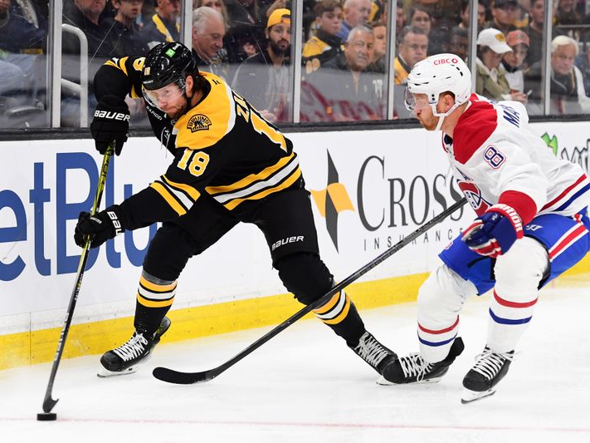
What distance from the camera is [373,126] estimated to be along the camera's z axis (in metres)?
10.9

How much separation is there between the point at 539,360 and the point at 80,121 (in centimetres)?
191

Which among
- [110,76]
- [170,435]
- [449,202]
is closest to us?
[170,435]

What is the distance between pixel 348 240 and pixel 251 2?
45.0 inches

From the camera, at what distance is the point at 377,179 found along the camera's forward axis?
1085cm

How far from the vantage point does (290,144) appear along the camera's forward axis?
782cm

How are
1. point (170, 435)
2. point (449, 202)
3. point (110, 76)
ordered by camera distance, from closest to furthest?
point (170, 435) → point (110, 76) → point (449, 202)

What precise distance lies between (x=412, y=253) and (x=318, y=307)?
3.70 metres

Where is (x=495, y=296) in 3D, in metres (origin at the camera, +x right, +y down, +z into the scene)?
(0.57, 0.21, 6.80)

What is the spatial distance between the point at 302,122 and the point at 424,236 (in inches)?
41.8

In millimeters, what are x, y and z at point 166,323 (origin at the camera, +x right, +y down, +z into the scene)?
(-443, 352, 8201)

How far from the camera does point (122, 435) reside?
21.0 ft

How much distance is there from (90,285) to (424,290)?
1716 mm

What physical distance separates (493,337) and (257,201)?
1.08 meters

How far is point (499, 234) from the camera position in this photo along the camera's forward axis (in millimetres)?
6319

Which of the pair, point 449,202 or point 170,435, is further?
point 449,202

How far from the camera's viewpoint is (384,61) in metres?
11.7

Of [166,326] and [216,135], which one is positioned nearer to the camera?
[216,135]

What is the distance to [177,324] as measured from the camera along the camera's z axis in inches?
359

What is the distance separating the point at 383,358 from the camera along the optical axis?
301 inches

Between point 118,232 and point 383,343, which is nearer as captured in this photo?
point 118,232

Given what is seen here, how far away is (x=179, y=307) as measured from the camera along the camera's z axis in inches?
359

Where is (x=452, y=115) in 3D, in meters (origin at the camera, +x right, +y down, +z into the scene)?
(0.46, -0.31, 6.91)
